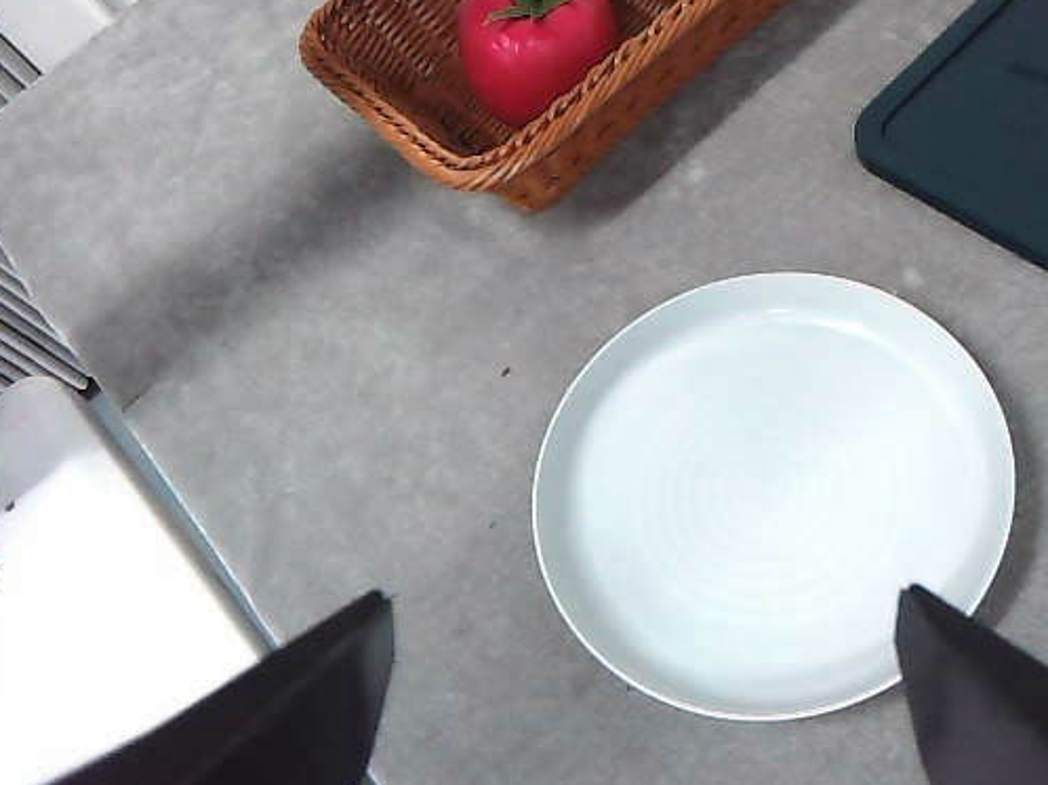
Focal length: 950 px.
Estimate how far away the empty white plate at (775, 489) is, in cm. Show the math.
Actual size ≈ 18.5 cm
Edges: (593, 654), (950, 333)
Size in the image = √((950 − 593)² + (654 − 333)²) = 480 px
Distance = focal length × actual size / size in the image = 950 × 18.5 / 480 = 36.6 cm
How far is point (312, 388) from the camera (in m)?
0.47
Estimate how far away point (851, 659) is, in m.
0.33
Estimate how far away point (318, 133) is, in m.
0.57
